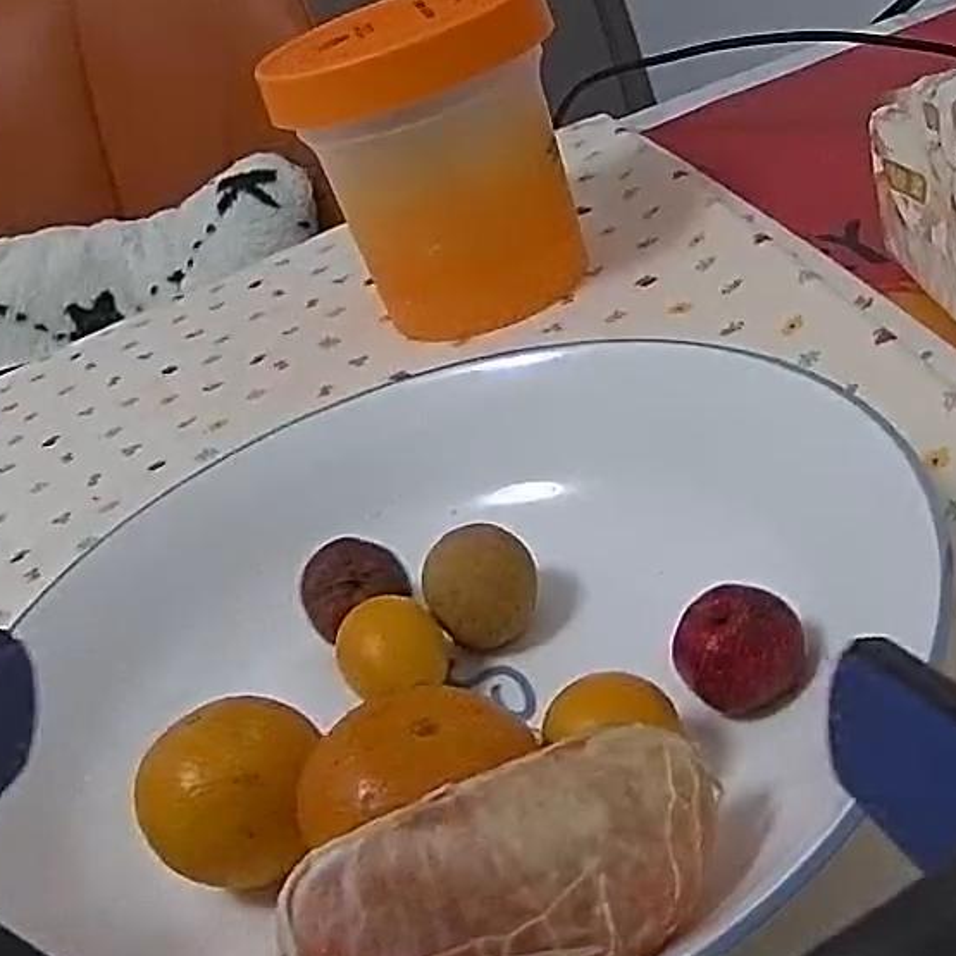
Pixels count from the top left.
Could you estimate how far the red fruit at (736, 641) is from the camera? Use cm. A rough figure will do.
The red fruit at (736, 641) sits about 22 cm away.
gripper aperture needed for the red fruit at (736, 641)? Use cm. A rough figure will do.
Around 2 cm, I'd say.
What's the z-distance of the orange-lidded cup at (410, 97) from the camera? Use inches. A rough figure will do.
I'd say 15 in.
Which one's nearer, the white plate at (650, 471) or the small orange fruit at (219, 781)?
The small orange fruit is closer.
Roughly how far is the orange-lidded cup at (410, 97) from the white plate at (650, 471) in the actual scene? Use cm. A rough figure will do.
Roughly 16 cm.
